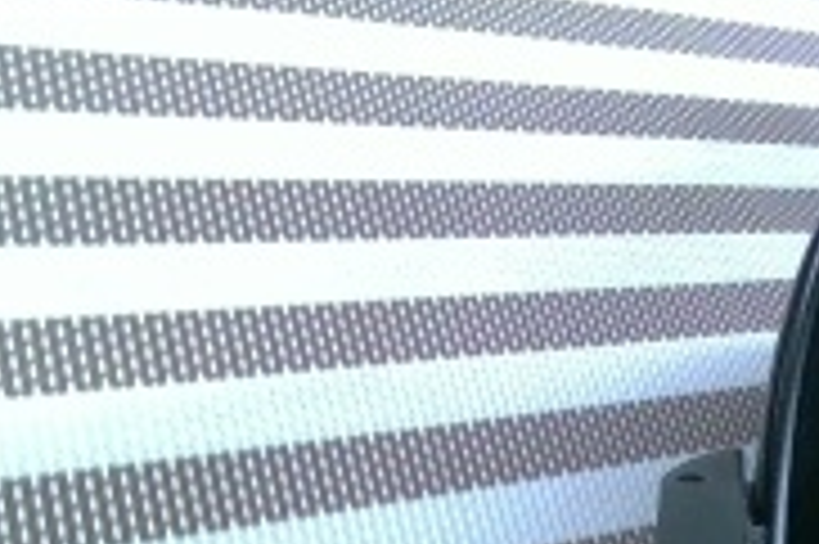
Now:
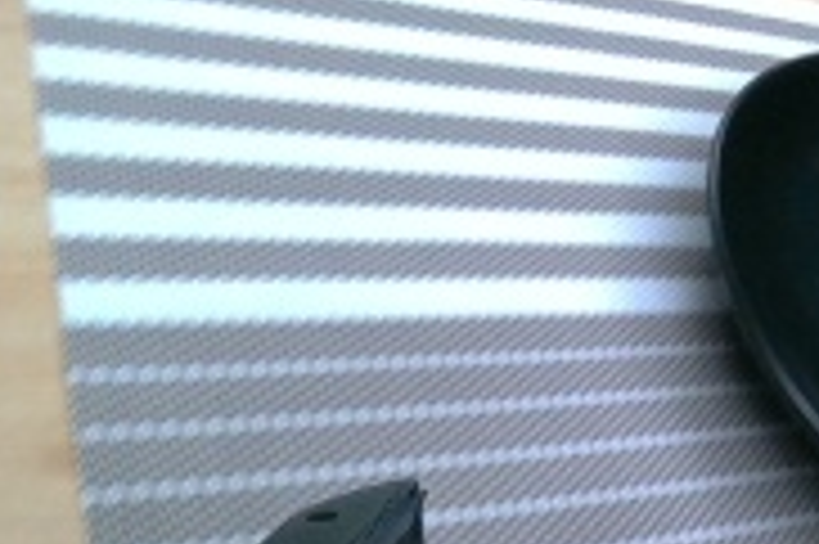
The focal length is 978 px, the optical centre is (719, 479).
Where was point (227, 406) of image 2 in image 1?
out of view
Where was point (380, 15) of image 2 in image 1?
out of view
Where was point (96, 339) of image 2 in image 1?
out of view
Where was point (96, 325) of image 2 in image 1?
out of view
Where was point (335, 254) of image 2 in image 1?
out of view
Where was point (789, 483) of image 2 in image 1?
out of view
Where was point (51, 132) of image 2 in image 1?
out of view
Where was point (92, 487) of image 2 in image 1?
out of view
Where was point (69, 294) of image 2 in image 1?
out of view
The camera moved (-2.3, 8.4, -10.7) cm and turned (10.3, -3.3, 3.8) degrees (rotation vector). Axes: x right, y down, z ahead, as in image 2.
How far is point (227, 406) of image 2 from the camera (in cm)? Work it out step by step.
In image 1: out of view, so can't triangulate
Estimated depth ~ 18.7 cm
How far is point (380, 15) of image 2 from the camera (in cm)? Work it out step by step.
In image 1: out of view, so can't triangulate
Estimated depth ~ 26.4 cm
